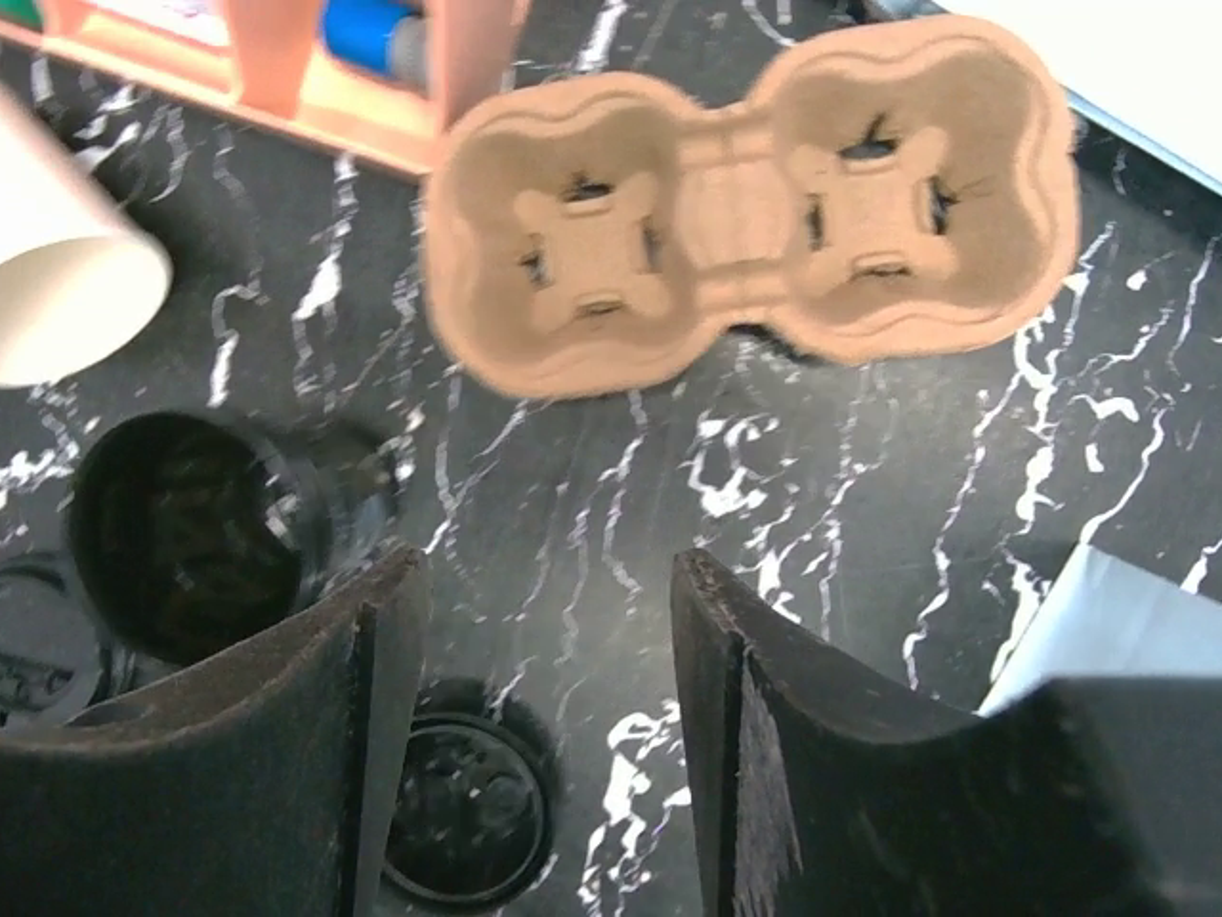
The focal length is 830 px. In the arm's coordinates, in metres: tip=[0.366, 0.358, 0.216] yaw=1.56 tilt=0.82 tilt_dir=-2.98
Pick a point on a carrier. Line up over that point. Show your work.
Carrier: at (751, 193)
Spot straight below the gripper: (649, 474)
Offset right in the image: about 0.039 m
Offset up in the image: about 0.097 m
Image right, in the arm's axes = (cos(yaw), sin(yaw)) = (cos(1.56), sin(1.56)) = (0.011, 1.000)
Image up, in the arm's axes = (-sin(yaw), cos(yaw)) = (-1.000, 0.011)
Move = offset right * image right + offset up * image up = 0.039 * (0.011, 1.000) + 0.097 * (-1.000, 0.011) = (-0.097, 0.040) m
New position = tip + move = (0.366, 0.358) + (-0.097, 0.040) = (0.269, 0.398) m
Length of the move = sqrt((-0.097)^2 + 0.040^2) = 0.105 m
Already lined up (within 0.02 m)? 0.105 >= 0.02, so no
